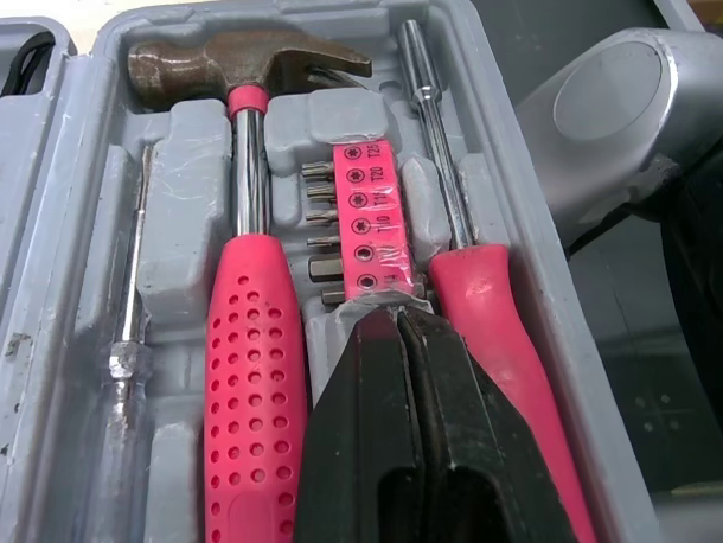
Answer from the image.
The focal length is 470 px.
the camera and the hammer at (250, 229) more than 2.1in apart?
Yes
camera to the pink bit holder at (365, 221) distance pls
4.5in or so.
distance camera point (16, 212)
Depth: 4.5in.
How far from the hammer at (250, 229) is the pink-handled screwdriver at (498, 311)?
They're about 2.5in apart.
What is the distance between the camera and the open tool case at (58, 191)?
4.6in.
